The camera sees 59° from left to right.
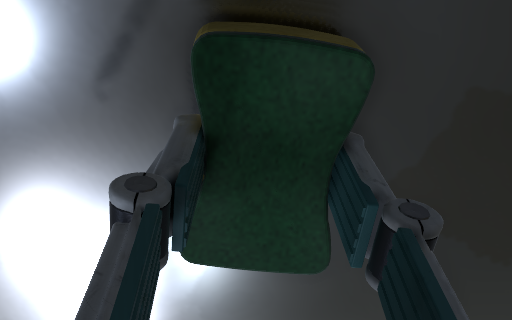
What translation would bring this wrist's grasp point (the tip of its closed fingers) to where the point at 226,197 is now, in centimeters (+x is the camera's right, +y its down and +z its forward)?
(-1.6, 1.1, 0.3)

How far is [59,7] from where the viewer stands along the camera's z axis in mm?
188

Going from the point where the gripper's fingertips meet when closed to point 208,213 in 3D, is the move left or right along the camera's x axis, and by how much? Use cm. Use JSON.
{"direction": "left", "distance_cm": 2.3}

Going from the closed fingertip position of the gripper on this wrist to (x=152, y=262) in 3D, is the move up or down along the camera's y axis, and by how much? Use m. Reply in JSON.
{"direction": "down", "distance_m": 0.021}

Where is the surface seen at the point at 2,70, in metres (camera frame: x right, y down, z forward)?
(-0.110, -0.039, 0.199)

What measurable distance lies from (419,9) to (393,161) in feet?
0.233

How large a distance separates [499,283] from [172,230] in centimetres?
20.7

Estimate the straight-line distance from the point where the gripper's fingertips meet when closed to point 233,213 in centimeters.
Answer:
2.3

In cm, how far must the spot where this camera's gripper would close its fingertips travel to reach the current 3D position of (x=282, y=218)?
2.2

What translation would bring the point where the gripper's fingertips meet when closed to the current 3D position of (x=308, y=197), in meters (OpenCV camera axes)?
(0.016, 0.011, 0.003)

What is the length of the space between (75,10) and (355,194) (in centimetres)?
13.6

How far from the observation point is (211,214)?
0.584 feet

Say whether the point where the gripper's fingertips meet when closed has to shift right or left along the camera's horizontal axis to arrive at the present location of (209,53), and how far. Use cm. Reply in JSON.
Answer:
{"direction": "left", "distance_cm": 2.0}

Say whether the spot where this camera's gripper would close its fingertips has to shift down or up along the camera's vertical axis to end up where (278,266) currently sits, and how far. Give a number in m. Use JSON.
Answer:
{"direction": "down", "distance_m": 0.041}

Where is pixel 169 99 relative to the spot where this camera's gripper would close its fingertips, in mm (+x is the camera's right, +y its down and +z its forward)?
(-44, -31, 34)

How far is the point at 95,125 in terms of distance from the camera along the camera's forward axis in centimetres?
21.1

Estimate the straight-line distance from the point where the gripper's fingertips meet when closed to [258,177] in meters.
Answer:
0.005

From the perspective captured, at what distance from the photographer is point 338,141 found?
16.4 centimetres

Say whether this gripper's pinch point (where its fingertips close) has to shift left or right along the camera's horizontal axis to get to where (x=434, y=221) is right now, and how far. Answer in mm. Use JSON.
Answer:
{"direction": "right", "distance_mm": 45}

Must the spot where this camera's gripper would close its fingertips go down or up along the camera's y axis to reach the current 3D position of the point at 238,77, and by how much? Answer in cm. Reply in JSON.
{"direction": "up", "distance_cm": 3.2}
